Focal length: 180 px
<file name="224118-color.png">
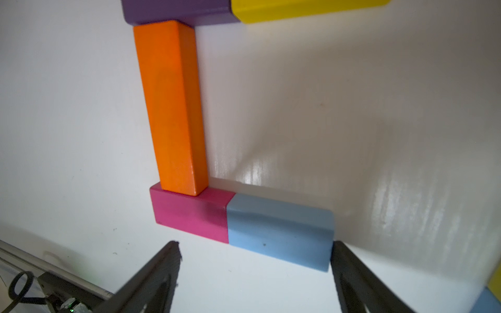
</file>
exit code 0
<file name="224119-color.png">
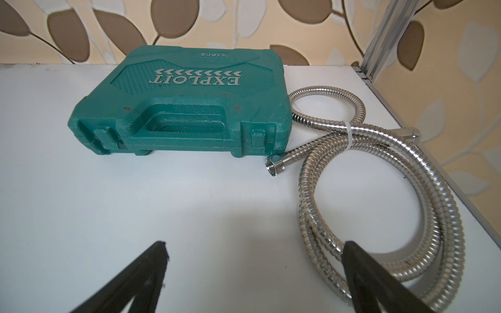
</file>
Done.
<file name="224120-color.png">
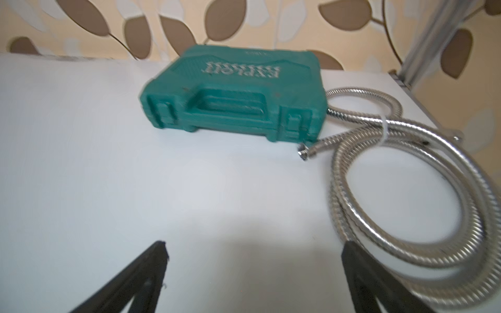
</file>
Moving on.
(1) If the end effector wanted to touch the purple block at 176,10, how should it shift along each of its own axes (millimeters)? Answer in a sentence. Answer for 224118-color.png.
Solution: Along the gripper's own axes, the purple block at 176,10 is offset from the fingertips by 36 mm left, 107 mm up and 38 mm forward.
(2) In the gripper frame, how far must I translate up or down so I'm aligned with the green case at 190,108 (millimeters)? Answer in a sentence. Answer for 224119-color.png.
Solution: The TCP, moving up or down in the tool frame to center on the green case at 190,108, needs to go 39 mm up.
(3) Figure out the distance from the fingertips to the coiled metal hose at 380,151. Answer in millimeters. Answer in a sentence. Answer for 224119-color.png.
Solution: The straight-line distance between the gripper tips and the coiled metal hose at 380,151 is 225 mm.
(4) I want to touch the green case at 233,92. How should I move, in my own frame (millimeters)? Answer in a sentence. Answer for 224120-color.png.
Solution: In the tool frame, the green case at 233,92 is offset from the fingertips by 29 mm left, 51 mm up and 193 mm forward.
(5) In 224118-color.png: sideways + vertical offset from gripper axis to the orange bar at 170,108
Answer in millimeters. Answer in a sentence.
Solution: The horizontal and vertical correction to target the orange bar at 170,108 is 47 mm left and 66 mm up.
